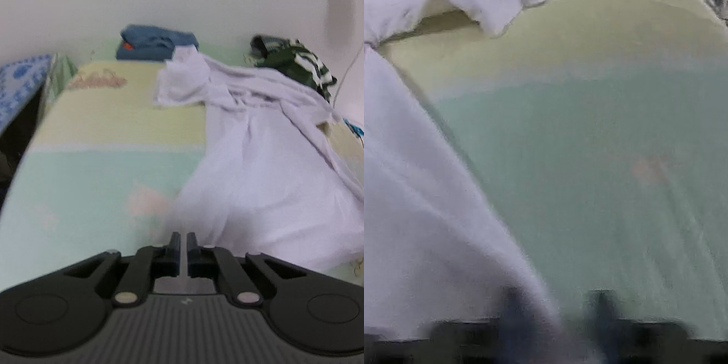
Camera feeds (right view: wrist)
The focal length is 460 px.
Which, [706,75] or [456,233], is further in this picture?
[706,75]

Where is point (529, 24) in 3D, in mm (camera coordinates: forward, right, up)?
(344, -13, 121)

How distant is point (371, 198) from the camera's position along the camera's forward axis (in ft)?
0.690

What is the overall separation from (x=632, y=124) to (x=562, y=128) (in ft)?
0.123

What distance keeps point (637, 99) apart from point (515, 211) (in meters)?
0.106

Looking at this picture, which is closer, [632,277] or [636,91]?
[632,277]

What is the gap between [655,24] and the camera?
0.334 metres

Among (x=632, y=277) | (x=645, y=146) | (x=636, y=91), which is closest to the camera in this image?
(x=632, y=277)

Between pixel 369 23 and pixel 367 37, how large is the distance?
0.038 feet

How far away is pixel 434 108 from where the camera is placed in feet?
0.872

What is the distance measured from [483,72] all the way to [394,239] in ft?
0.460

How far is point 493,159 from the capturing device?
232 millimetres

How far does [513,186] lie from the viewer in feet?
0.712

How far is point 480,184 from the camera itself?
218 millimetres

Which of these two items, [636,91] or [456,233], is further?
[636,91]

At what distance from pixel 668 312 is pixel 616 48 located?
0.654 ft

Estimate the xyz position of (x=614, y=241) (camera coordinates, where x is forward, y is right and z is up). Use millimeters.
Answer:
(191, 29, -25)

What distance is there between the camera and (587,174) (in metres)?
0.221

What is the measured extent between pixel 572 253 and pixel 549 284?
0.018 m

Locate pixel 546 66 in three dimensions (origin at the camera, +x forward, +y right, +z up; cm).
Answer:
(29.5, 0.0, 7.5)

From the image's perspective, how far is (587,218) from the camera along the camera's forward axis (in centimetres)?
20.1

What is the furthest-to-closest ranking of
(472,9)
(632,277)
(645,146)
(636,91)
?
(472,9) > (636,91) > (645,146) > (632,277)

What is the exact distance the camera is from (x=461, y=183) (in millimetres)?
212
